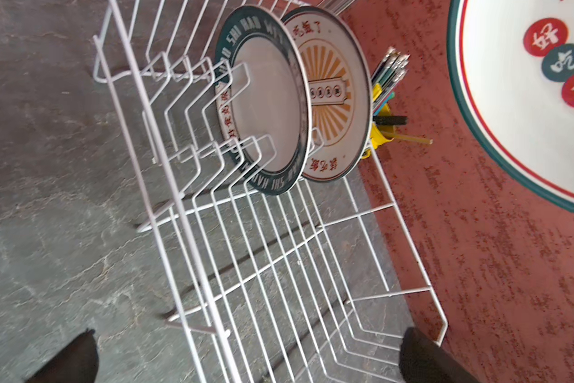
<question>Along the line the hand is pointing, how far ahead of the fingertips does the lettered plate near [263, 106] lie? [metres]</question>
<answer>0.261 metres along the approach axis.</answer>
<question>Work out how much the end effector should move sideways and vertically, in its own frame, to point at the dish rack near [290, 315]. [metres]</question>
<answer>It's 0.054 metres right and 0.225 metres down in the gripper's frame.</answer>
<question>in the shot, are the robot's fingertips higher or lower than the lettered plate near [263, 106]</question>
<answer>In the shot, the robot's fingertips appear lower than the lettered plate near [263, 106].</answer>
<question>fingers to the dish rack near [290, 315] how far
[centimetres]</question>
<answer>Looks like 30.6 centimetres.</answer>
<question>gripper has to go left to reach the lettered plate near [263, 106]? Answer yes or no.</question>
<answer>no</answer>
